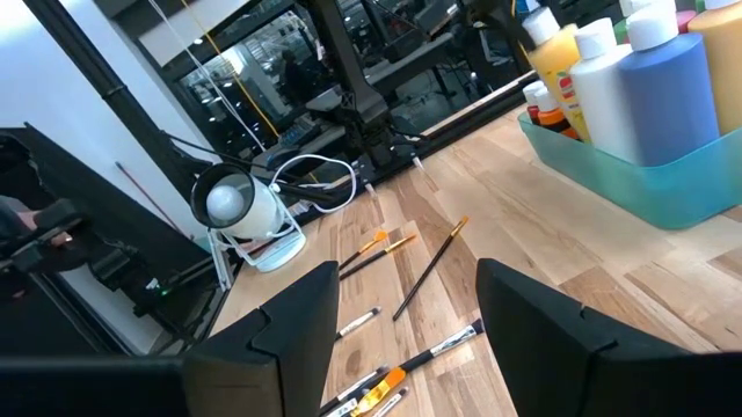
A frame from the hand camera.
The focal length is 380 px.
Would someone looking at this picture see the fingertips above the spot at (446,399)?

Yes.

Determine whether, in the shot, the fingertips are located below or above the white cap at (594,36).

Below.

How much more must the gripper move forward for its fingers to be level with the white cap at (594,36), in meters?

0.229 m.

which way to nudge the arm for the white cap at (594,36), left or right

Right.

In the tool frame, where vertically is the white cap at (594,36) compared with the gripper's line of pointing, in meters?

Up: 0.080 m.

